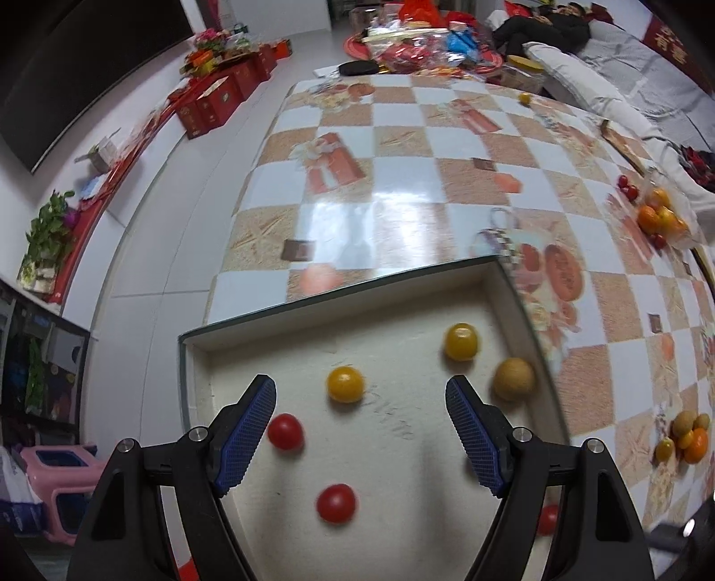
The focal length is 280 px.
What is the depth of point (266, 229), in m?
0.22
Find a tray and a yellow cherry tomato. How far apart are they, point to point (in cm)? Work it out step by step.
Tray: pixel (423, 517), depth: about 12.5 cm
Yellow cherry tomato: pixel (346, 384), depth: about 14.4 cm
Offset in the image plane: about 9.5 cm
Depth offset = 14.4 - 12.5 = 1.9 cm
Distance = sqrt(offset in the image plane^2 + depth offset^2) = sqrt(9.5^2 + 1.9^2) = 9.7 cm
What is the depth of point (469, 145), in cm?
25.2
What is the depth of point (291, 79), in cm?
160.2
